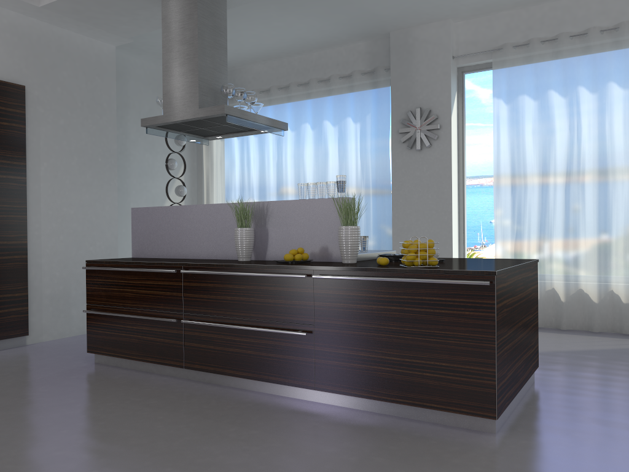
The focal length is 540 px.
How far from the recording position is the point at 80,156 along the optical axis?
580cm

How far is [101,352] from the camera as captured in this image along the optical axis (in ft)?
14.4

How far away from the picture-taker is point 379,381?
10.2ft

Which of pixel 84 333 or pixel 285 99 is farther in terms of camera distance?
pixel 285 99

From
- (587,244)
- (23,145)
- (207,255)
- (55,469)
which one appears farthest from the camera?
(587,244)

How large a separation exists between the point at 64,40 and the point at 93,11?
0.65 m

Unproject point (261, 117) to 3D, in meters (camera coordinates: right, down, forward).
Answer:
(-0.47, -1.05, 4.81)

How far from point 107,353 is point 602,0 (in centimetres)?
583

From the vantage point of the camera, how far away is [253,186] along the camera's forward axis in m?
7.89

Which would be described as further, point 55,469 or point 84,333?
point 84,333

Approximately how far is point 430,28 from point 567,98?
176 cm

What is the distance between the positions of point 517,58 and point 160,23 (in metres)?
3.83

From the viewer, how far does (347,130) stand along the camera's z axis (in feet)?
23.3

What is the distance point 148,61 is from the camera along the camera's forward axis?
25.3 feet

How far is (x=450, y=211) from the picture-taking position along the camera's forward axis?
6.29 meters

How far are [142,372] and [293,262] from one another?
1588 mm

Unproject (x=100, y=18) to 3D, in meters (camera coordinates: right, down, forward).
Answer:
(-2.12, -2.15, 5.40)

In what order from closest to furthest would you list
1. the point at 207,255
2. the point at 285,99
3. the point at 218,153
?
1. the point at 207,255
2. the point at 285,99
3. the point at 218,153

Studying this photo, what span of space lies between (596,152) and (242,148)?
4.61 meters

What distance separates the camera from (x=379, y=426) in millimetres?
2971

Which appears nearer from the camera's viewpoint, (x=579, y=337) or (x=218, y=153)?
(x=579, y=337)

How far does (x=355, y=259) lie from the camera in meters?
3.60

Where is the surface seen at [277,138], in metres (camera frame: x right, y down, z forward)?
(-0.52, -1.36, 7.60)
